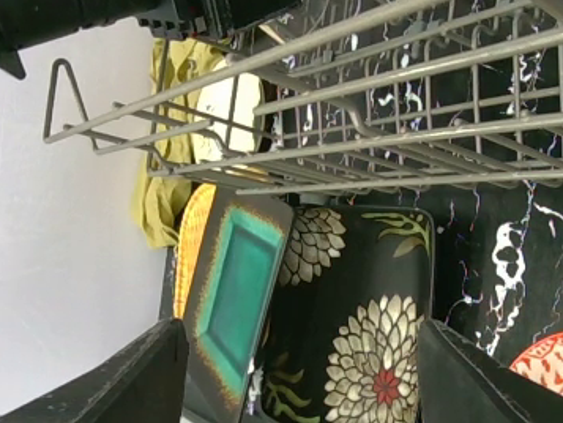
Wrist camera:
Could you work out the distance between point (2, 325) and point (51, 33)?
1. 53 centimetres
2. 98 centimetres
1
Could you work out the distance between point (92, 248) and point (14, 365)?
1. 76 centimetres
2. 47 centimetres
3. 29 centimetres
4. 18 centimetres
4
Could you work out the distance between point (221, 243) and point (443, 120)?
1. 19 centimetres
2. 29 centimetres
2
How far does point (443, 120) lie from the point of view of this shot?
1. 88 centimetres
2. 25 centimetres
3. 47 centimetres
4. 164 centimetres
3
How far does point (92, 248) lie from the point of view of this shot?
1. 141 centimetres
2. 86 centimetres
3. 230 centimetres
2
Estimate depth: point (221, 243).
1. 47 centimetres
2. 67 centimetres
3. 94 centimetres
2
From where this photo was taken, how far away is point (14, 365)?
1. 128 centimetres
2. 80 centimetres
2
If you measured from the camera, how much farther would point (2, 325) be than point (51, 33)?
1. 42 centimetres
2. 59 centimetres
1
